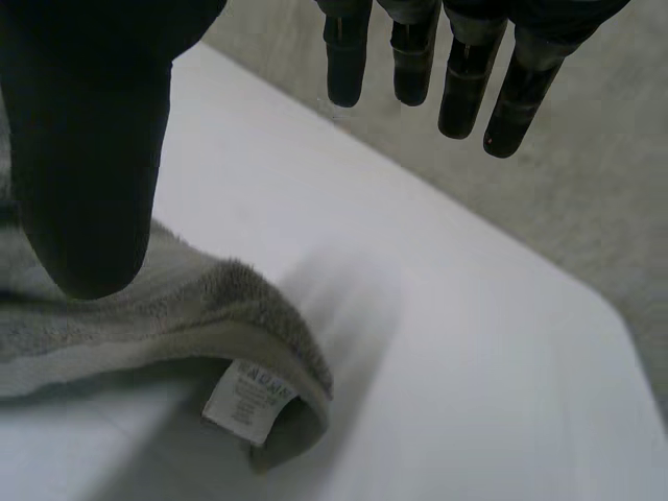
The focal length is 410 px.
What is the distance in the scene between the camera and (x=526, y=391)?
1.150 ft

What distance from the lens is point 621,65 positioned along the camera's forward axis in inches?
19.55

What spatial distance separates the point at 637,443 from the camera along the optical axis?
0.37 metres

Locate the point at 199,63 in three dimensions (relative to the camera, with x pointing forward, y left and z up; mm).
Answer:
(629, 201, 283)

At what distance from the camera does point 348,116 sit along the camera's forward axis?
652mm

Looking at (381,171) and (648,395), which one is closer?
(648,395)

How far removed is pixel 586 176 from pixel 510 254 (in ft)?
0.48

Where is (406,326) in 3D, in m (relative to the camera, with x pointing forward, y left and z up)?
(0.346, -0.064, -0.066)

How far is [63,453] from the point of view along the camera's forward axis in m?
0.18

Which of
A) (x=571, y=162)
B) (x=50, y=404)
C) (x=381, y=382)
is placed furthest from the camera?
(x=571, y=162)

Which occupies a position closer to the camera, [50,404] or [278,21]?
[50,404]

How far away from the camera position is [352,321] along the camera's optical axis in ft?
1.06

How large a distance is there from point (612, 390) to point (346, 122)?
0.50 metres

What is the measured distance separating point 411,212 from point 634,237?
0.32 m

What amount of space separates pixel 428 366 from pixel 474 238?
29.1 cm

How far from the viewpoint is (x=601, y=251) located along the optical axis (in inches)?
23.29

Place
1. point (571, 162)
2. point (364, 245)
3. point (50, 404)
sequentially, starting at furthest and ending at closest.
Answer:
1. point (571, 162)
2. point (364, 245)
3. point (50, 404)

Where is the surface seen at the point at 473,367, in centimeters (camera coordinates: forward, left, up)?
(34.2, -11.9, -10.1)

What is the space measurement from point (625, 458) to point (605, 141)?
0.39m

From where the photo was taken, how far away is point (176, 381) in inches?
8.91

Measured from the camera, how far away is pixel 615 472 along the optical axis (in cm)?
32.5

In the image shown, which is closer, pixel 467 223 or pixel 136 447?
pixel 136 447

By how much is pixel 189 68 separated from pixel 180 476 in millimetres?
568
